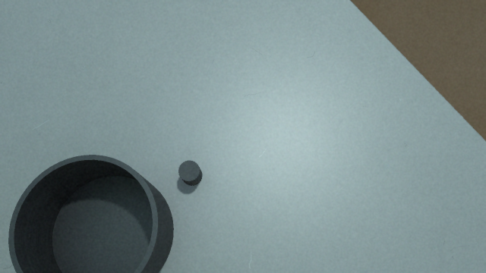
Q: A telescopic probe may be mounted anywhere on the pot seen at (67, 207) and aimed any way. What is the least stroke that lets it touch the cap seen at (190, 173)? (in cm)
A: 2.1
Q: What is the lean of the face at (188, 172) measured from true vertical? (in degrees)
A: 90
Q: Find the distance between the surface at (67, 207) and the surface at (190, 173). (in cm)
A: 10.6
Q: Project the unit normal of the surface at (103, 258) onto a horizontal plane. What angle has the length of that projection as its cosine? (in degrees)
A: 90
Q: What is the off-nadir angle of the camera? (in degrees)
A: 17
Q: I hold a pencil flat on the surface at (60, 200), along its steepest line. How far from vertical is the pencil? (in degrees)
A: 1
